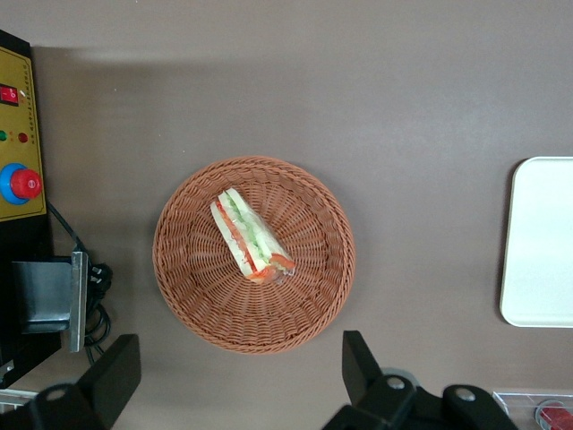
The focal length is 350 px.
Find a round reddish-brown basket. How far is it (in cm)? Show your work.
Position in the image: (188, 296)
Edges: (153, 255), (354, 255)
Apparent size = 354 - 153 = 201 px
Actual size ~ 29.2 cm
Depth = focal length * actual size / apparent size = 350 * 29.2 / 201 = 50.8 cm
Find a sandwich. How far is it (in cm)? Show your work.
Position in the image: (252, 238)
Edges: (231, 252), (265, 226)
Apparent size = sqrt((265 - 231)**2 + (252 - 226)**2) = 43 px
Actual size ~ 5.7 cm
Depth = focal length * actual size / apparent size = 350 * 5.7 / 43 = 46.4 cm
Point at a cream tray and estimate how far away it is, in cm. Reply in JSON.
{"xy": [541, 242], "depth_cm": 53.2}
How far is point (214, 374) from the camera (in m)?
0.590
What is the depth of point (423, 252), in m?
0.545
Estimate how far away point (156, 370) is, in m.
0.594
